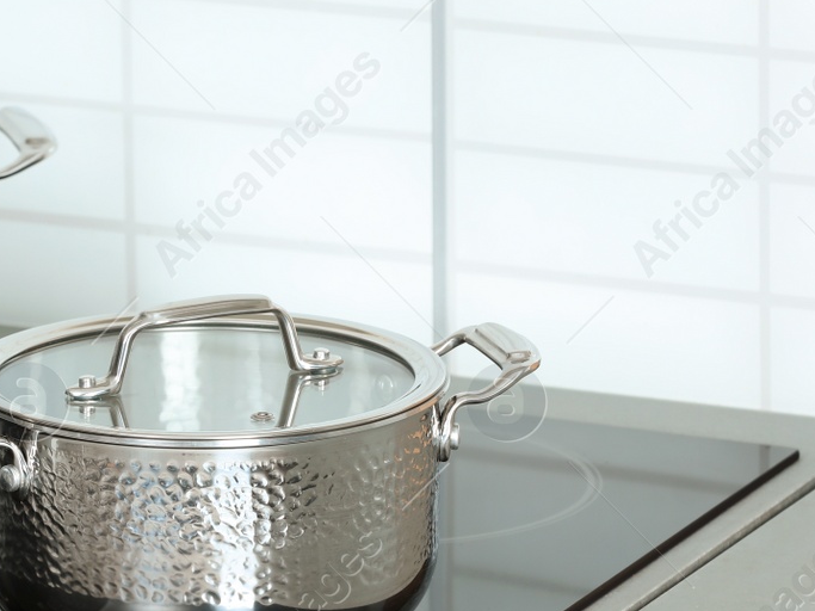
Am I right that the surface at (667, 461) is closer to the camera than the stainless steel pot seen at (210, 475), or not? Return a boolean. False
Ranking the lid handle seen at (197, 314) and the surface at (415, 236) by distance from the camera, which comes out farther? That would be the surface at (415, 236).
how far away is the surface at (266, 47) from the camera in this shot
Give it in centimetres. About 198.5 centimetres from the camera.
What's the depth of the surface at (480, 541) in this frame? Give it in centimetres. About 175.1 centimetres from the camera.
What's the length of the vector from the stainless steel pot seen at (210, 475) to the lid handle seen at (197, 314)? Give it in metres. Straight line: 0.112 metres.
